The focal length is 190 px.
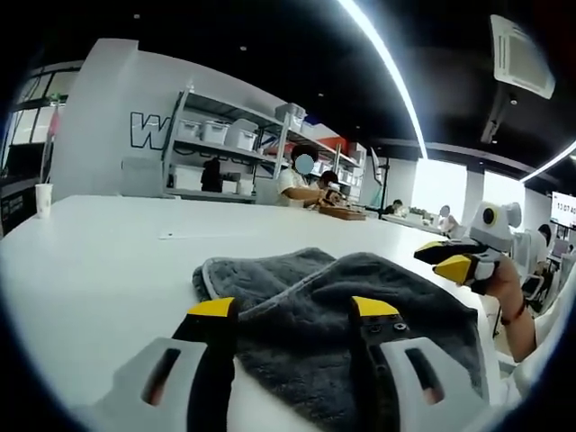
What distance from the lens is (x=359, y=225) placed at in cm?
110.1

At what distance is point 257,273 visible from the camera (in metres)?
0.237

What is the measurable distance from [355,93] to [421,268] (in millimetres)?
3290

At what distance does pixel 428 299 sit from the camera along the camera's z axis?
15.3cm

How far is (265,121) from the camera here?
2488mm

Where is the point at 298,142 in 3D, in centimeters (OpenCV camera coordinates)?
(12.8, -133.5, 332.6)

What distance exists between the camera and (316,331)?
132 mm

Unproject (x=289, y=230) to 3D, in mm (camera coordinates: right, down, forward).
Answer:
(-7, 51, 629)

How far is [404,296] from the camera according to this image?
0.161 meters

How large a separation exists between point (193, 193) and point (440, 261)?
84.86 inches

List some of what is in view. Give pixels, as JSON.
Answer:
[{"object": "tabletop", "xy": [99, 261]}]

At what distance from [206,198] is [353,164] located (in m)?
3.374

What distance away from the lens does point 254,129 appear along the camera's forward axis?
88.63 inches

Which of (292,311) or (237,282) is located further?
(237,282)

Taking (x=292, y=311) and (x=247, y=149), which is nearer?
(x=292, y=311)

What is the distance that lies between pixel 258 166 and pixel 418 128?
10.261 feet

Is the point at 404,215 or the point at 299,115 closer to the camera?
the point at 299,115

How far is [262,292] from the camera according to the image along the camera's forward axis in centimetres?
19.4
